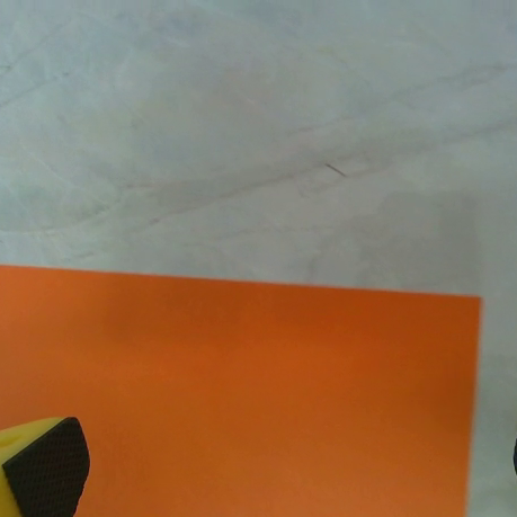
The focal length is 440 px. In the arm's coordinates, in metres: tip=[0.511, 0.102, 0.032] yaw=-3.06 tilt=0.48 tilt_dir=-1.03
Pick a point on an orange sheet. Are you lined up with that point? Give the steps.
Orange sheet: at (251, 411)
Spot straight below the gripper: (314, 413)
Offset right in the image ≈ -0.016 m
Offset up in the image ≈ -0.001 m
Image right, in the arm's axes = (cos(yaw), sin(yaw)) = (cos(-3.06), sin(-3.06)) = (-0.997, -0.082)
Image up, in the arm's axes = (-sin(yaw), cos(yaw)) = (0.082, -0.997)
Move = offset right × image right + offset up × image up = -0.016 × (-0.997, -0.082) + (-0.001) × (0.082, -0.997) = (0.016, 0.002) m
New position = tip + move = (0.511, 0.102) + (0.016, 0.002) = (0.527, 0.104) m
Distance to move = √(0.016² + 0.002²) = 0.016 m
Lined up (within 0.02 m)? 0.016 < 0.02, so yes
